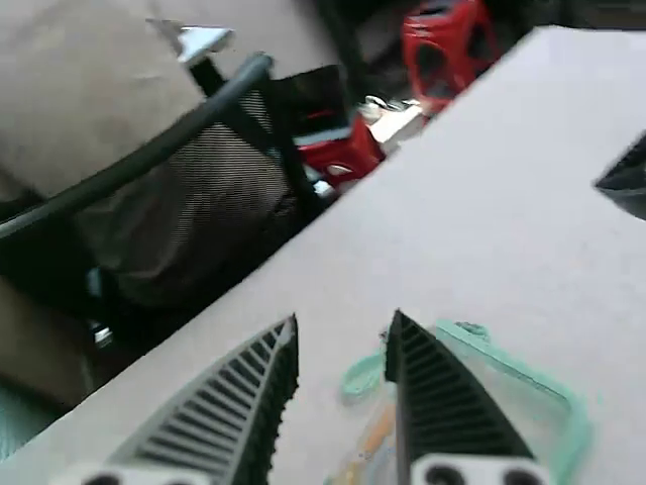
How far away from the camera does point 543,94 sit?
18.93 inches

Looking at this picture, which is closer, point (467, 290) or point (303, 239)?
point (467, 290)

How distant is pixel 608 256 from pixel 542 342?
0.09 meters

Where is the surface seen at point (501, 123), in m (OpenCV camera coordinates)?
(0.190, -0.130, 0.485)

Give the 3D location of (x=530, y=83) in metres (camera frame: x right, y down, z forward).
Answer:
(0.228, -0.178, 0.500)

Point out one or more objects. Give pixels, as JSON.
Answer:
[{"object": "red plastic stool", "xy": [444, 45]}]

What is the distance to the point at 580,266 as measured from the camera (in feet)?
1.16

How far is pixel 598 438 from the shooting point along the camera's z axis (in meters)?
0.28

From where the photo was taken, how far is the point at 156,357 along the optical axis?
0.54m

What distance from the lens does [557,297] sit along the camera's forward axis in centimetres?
34.7

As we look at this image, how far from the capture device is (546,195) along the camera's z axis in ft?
1.33

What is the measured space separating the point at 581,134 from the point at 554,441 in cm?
27.9

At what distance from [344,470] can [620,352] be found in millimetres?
213

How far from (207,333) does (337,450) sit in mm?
222

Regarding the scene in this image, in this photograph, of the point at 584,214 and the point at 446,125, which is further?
the point at 446,125

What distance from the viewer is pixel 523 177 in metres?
0.43

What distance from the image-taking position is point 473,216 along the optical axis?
1.413 feet
